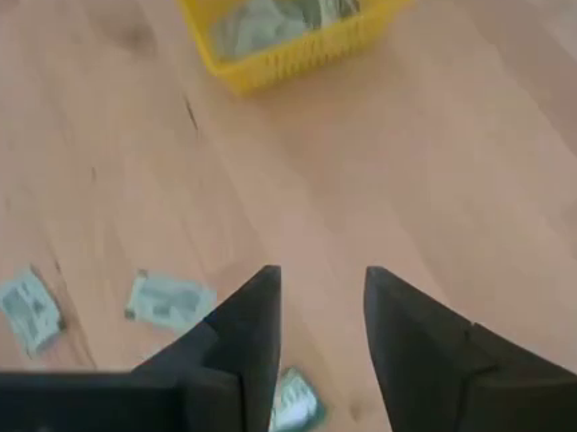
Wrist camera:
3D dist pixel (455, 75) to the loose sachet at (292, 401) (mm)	275
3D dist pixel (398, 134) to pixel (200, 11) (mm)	188
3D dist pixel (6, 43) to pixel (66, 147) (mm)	124
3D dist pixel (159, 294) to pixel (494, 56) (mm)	319
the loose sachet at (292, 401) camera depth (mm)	278
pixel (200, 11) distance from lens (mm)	350
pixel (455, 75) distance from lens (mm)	345
